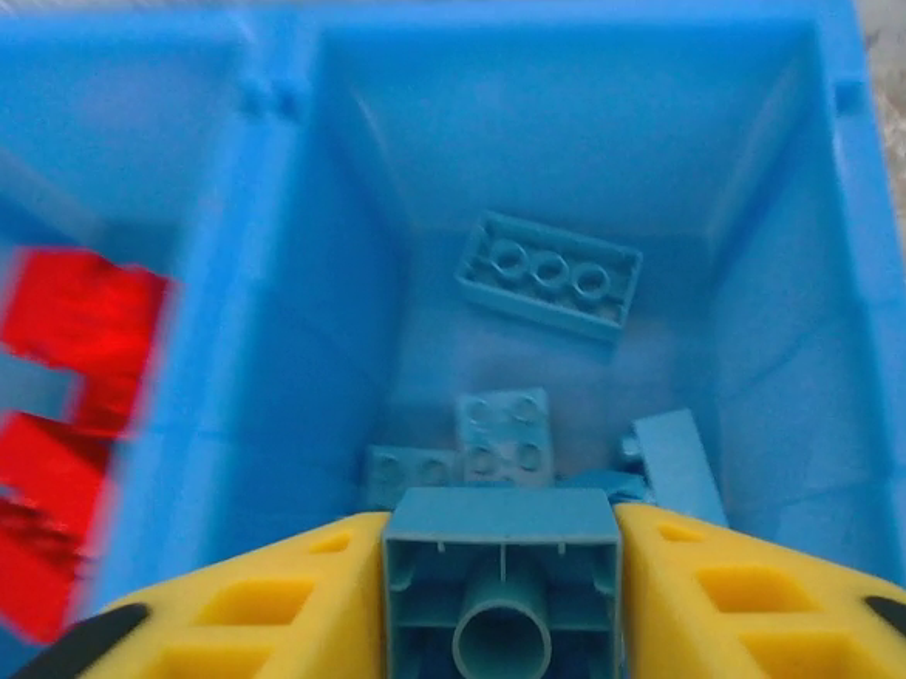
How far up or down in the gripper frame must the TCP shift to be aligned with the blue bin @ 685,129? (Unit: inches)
Up by 1.7 in.
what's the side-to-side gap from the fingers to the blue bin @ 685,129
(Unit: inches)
Right by 2.3 in.
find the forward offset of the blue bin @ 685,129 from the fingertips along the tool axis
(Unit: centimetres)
12.6 cm.
